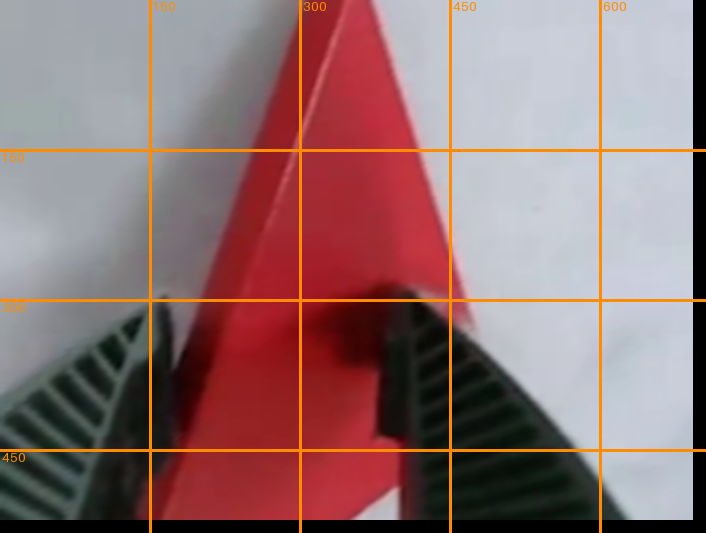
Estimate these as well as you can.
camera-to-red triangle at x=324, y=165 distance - 4.5 in
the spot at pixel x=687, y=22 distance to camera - 4.9 in
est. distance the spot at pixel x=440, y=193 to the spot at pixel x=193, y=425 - 1.8 in
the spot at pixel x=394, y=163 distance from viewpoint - 4.7 in
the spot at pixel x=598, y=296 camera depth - 5.5 in
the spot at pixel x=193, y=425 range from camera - 5.0 in
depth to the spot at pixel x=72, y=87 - 4.6 in
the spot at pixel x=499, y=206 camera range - 5.2 in
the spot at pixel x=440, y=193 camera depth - 5.1 in
